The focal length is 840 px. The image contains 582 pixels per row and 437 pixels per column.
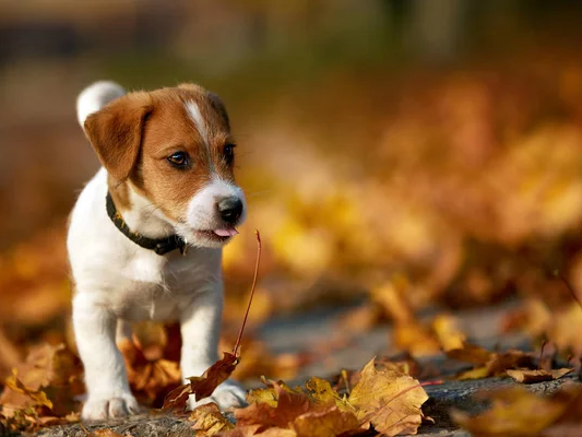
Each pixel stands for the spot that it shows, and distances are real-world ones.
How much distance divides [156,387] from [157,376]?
0.05m

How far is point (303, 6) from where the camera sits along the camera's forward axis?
1635 cm

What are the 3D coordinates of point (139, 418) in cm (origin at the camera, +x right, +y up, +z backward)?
(-53, -70, -292)

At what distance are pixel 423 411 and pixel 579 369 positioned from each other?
0.71m

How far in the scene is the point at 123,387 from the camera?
309 cm

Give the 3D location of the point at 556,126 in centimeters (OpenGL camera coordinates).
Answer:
(238, 83, -757)

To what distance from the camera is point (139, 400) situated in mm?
3391

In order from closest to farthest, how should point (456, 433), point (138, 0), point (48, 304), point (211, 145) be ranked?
point (456, 433) < point (211, 145) < point (48, 304) < point (138, 0)

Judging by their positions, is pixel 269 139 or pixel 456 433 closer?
pixel 456 433

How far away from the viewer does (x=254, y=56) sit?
50.9 feet

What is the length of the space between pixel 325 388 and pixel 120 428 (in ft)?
2.31

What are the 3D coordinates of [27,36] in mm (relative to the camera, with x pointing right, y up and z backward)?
(-10436, 7210, -33244)

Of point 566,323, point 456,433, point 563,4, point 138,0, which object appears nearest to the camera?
point 456,433

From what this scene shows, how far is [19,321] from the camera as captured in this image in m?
5.19

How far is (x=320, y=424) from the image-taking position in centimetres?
240

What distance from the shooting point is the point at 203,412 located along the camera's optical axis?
263 centimetres

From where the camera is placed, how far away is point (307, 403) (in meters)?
2.48

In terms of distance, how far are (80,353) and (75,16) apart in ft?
116

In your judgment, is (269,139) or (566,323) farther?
(269,139)

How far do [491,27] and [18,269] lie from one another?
7814mm

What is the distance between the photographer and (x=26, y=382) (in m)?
3.19

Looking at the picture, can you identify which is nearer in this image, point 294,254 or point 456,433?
point 456,433

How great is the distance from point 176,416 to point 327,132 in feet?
23.9
